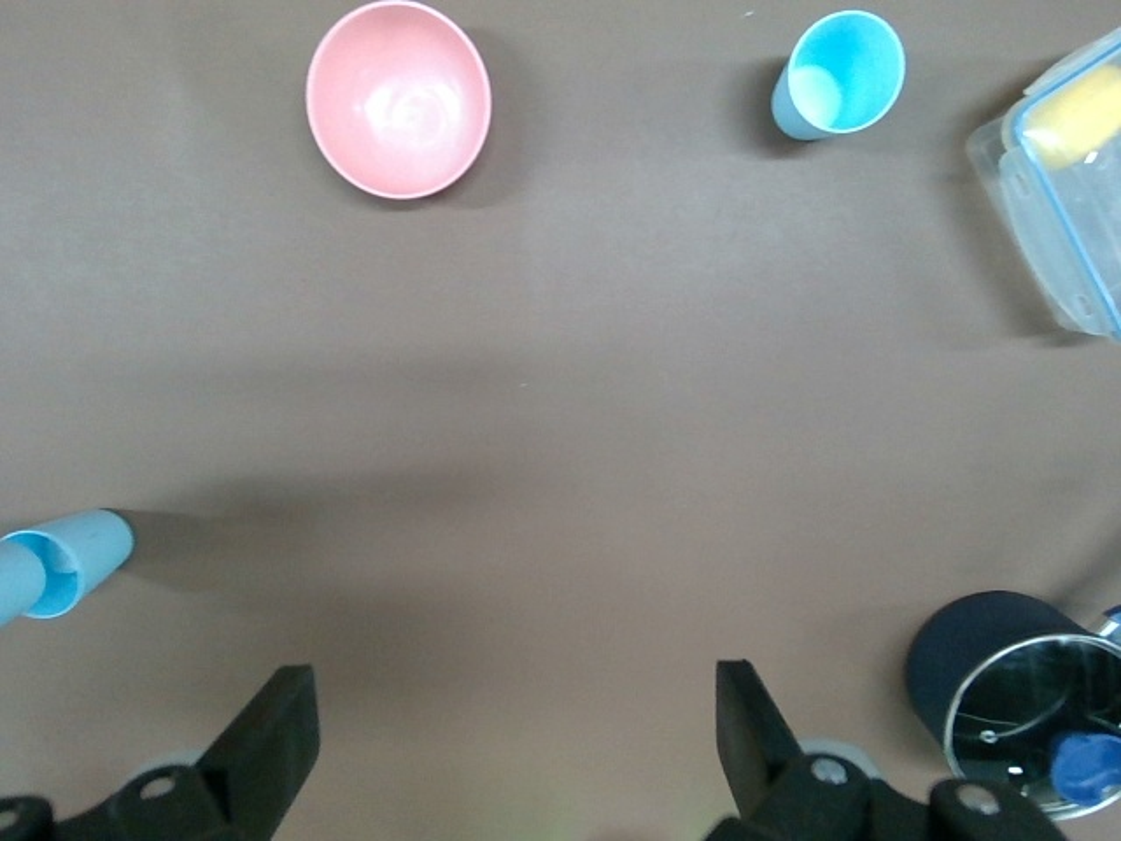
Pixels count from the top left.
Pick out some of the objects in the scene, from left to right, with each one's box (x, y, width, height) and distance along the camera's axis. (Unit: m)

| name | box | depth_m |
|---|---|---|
| blue plastic object | [0, 510, 135, 115] | 0.558 |
| light blue cup | [0, 541, 47, 84] | 0.513 |
| pink bowl | [307, 0, 185, 200] | 0.518 |
| light blue cup | [772, 11, 134, 129] | 0.503 |
| dark blue pot | [906, 590, 215, 226] | 0.565 |
| clear plastic container | [969, 30, 152, 312] | 0.464 |
| yellow sponge | [1025, 65, 96, 105] | 0.461 |
| blue plastic object | [1051, 734, 70, 74] | 0.504 |

